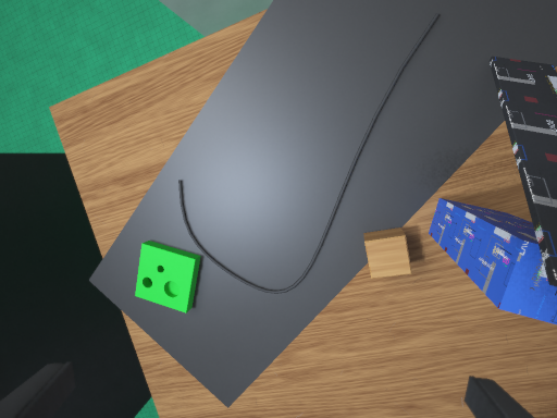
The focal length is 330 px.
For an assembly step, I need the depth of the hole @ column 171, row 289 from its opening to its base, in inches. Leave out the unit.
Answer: 0.3
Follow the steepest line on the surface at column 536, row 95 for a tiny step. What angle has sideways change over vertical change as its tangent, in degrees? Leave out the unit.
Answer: 37
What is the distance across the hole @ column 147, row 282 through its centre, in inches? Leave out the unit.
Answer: 0.6
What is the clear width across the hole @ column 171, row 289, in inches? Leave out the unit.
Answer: 0.9
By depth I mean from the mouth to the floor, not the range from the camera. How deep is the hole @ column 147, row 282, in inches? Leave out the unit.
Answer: 0.5
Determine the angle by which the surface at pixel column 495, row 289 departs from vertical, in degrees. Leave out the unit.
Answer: 0
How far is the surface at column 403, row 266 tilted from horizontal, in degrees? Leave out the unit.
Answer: 1
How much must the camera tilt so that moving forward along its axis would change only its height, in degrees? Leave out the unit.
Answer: 16
